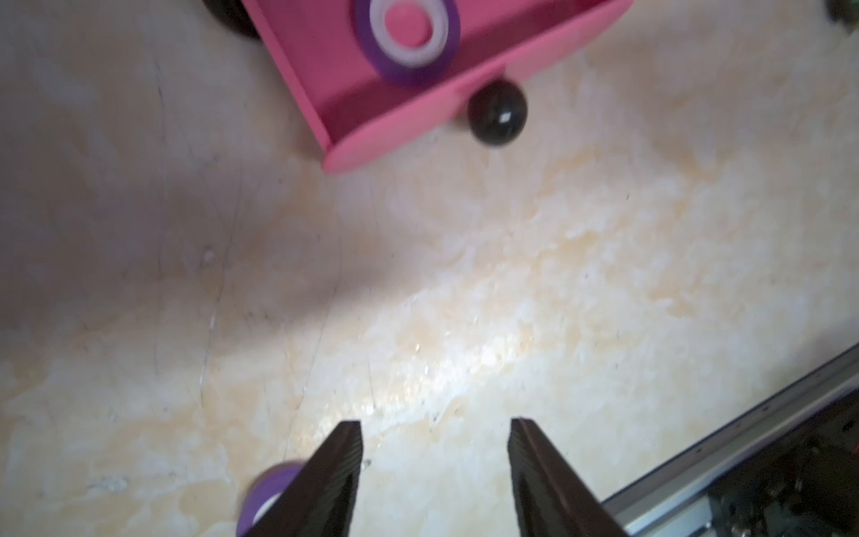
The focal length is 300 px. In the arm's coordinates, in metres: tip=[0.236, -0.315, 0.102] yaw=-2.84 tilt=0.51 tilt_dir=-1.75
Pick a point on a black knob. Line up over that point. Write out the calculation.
Black knob: at (496, 105)
Where the gripper would land: (395, 350)
Offset right in the picture ≈ 0.043 m
Offset up in the picture ≈ 0.121 m
Picture right, in the arm's axes = (cos(yaw), sin(yaw)) = (cos(-2.84), sin(-2.84)) = (-0.955, -0.297)
Picture up, in the arm's axes = (-sin(yaw), cos(yaw)) = (0.297, -0.955)
Move = offset right × picture right + offset up × picture up = 0.043 × (-0.955, -0.297) + 0.121 × (0.297, -0.955) = (-0.005, -0.128) m
New position = tip + move = (0.236, -0.315) + (-0.005, -0.128) = (0.231, -0.443) m
Length of the move = √((-0.005)² + (-0.128)²) = 0.128 m
Lined up to begin with (within 0.02 m)? 0.128 ≥ 0.02, so no
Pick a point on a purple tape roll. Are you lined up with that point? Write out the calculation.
Purple tape roll: at (398, 73)
Where the gripper would land: (395, 350)
Offset right in the picture ≈ -0.001 m
Offset up in the picture ≈ 0.143 m
Picture right, in the arm's axes = (cos(yaw), sin(yaw)) = (cos(-2.84), sin(-2.84)) = (-0.955, -0.297)
Picture up, in the arm's axes = (-sin(yaw), cos(yaw)) = (0.297, -0.955)
Move = offset right × picture right + offset up × picture up = -0.001 × (-0.955, -0.297) + 0.143 × (0.297, -0.955) = (0.043, -0.136) m
New position = tip + move = (0.236, -0.315) + (0.043, -0.136) = (0.279, -0.451) m
Length of the move = √(0.043² + (-0.136)²) = 0.143 m
Lined up (within 0.02 m)? 0.143 ≥ 0.02, so no
